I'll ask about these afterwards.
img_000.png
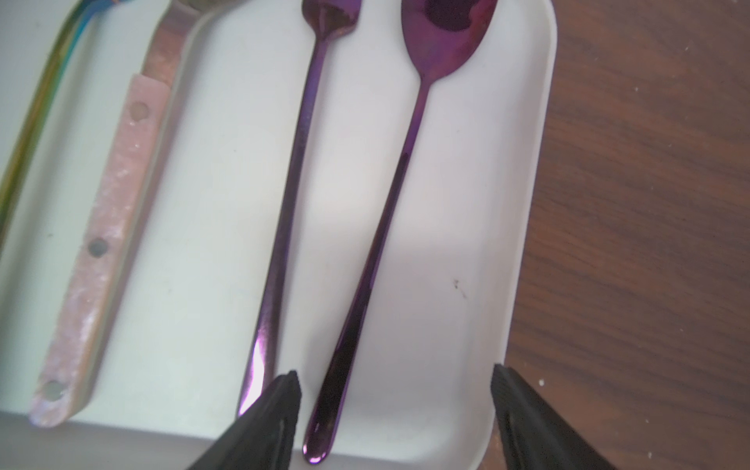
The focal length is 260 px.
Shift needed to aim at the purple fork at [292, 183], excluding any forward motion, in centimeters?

Jog 4.0 centimetres left and 5.8 centimetres up.

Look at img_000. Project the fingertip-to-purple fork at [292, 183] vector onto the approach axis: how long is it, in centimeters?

4.2 centimetres along the approach axis.

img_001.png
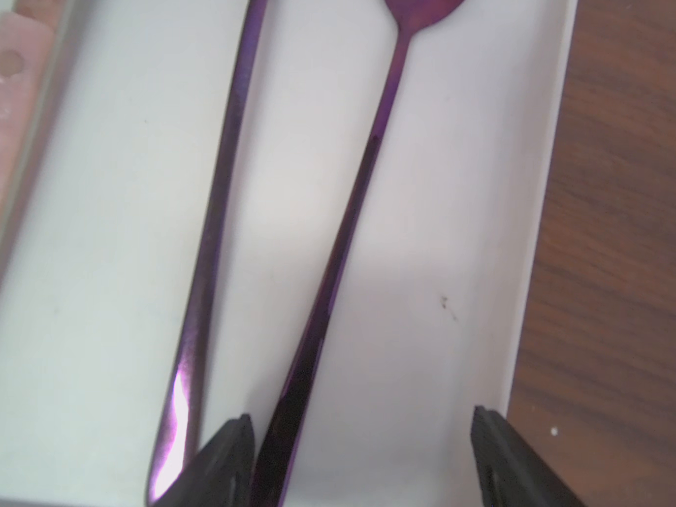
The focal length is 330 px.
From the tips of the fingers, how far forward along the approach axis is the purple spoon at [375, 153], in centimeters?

4.5 centimetres from the fingertips.

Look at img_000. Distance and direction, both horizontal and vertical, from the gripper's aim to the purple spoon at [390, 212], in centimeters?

Translate 0.0 centimetres right and 4.7 centimetres up.

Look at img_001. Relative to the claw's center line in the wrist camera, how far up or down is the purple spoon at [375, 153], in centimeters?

Around 6.5 centimetres up, I think.

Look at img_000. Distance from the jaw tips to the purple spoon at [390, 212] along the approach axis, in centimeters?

4.2 centimetres along the approach axis.

